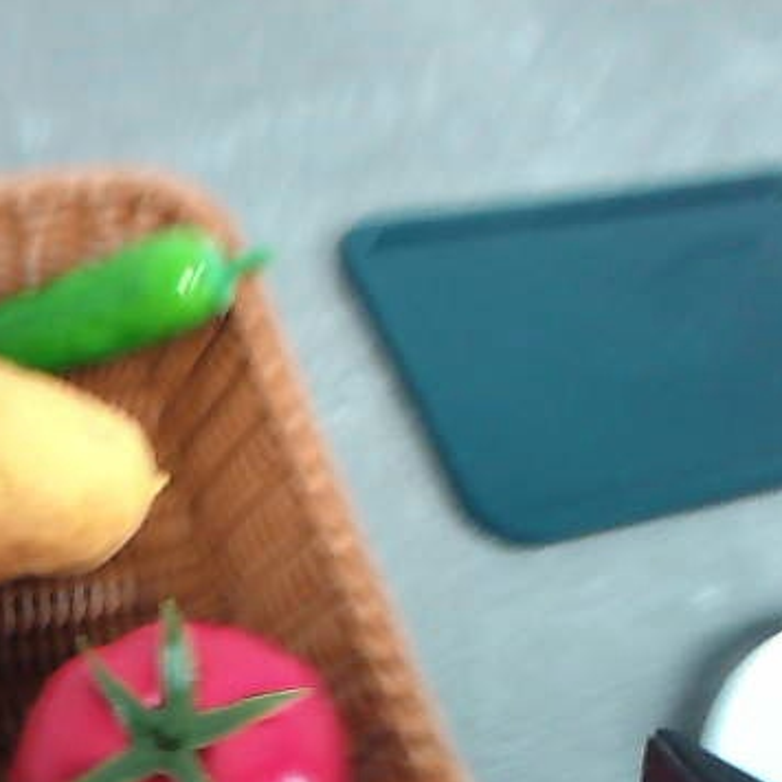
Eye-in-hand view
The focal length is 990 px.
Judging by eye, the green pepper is 30.2 centimeters from the camera.
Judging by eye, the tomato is 22.0 centimeters from the camera.
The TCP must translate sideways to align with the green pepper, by 3.5 centimeters left.
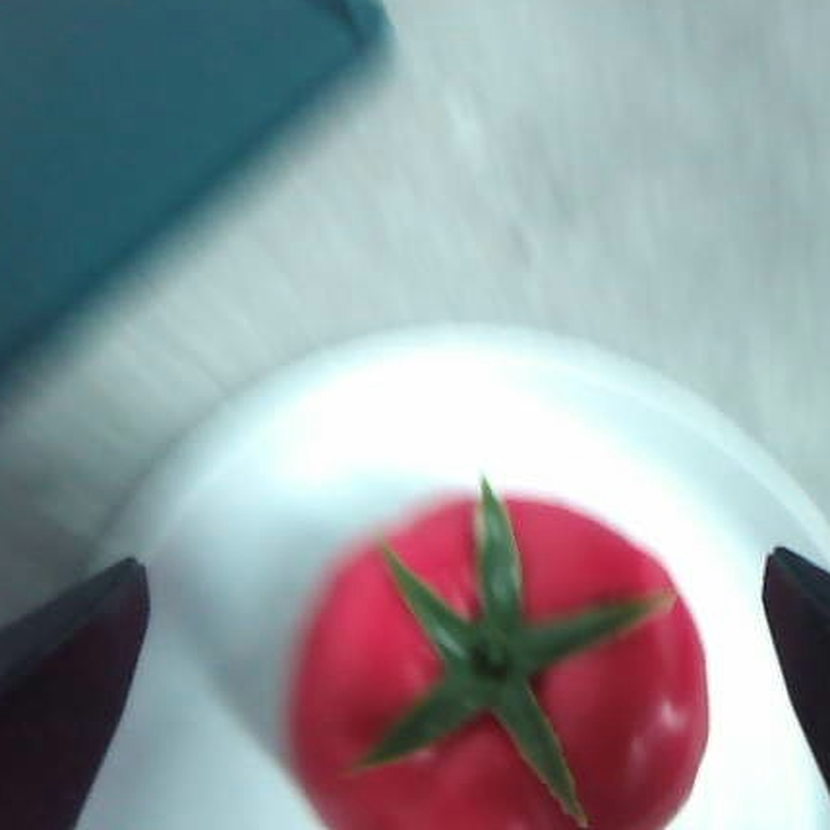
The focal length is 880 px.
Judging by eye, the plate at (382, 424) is 23.2 centimeters from the camera.
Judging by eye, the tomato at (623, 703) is 14.9 centimeters from the camera.
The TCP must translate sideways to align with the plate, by 2.2 centimeters left.
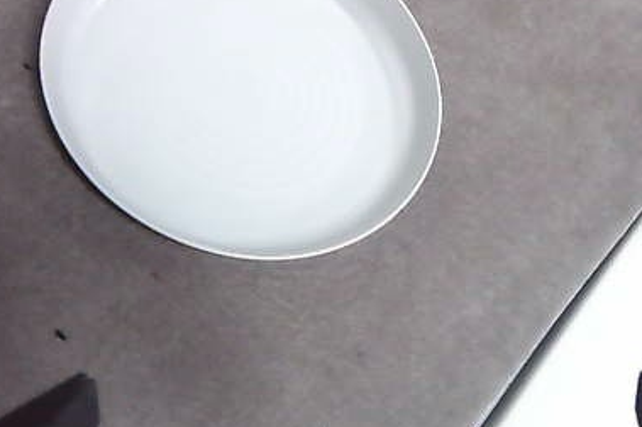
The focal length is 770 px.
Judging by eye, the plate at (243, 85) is 37.1 centimeters from the camera.
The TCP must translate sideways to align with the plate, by 6.2 centimeters left.
